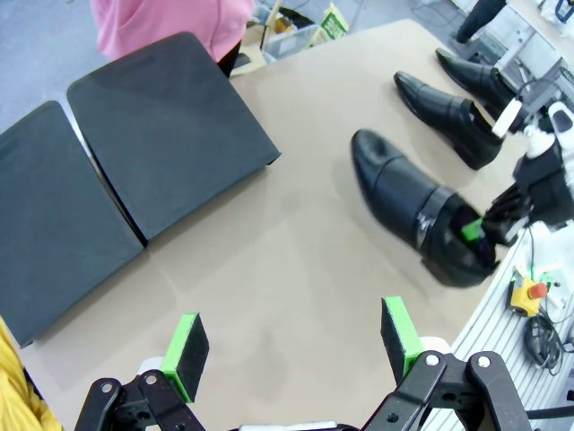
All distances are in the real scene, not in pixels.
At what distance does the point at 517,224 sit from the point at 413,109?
39.6cm

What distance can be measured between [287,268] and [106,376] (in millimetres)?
293

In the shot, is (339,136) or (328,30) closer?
(339,136)

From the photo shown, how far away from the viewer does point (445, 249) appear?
1.256ft

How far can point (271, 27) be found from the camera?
1577 millimetres

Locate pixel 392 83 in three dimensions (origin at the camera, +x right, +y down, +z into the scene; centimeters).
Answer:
(23.1, -30.2, 65.2)

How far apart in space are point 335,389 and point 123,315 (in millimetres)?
301

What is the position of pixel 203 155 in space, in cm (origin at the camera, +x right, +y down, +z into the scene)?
(-11.0, -8.4, 40.6)

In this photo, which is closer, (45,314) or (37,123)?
(45,314)

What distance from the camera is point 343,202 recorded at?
20.08 inches

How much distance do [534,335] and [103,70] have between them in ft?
3.477

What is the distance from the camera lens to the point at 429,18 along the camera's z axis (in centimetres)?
244.4

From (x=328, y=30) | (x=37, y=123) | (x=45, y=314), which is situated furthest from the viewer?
(x=328, y=30)

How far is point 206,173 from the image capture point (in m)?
0.404

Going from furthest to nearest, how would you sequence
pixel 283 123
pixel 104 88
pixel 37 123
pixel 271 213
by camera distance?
pixel 283 123 > pixel 271 213 > pixel 104 88 > pixel 37 123

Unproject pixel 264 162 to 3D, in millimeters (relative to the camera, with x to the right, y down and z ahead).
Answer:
(-32, -79, 435)

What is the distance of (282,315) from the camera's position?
16.73 inches

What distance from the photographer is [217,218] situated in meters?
0.457

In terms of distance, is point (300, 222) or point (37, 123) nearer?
point (37, 123)

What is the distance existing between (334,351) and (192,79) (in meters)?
0.426

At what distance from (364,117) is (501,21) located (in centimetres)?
305.6

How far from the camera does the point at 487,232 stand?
0.359 m

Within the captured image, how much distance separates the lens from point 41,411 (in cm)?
59.8
